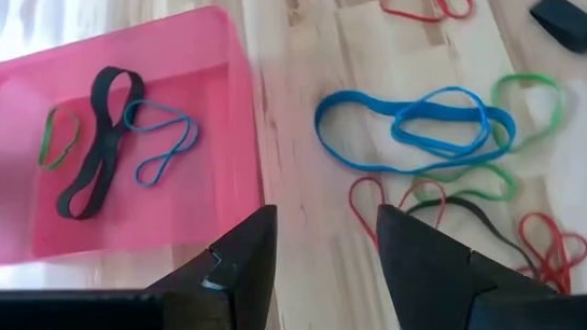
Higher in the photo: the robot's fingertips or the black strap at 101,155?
the black strap at 101,155

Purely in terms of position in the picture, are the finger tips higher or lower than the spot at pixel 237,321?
higher

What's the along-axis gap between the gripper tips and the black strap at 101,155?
21.9 cm

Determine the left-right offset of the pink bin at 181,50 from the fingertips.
left 12.2 cm

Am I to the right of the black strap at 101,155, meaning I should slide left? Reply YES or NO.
YES

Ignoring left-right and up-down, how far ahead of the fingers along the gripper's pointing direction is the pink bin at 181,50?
23.9 cm

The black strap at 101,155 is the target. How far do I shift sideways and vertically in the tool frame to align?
left 20.4 cm, down 5.3 cm

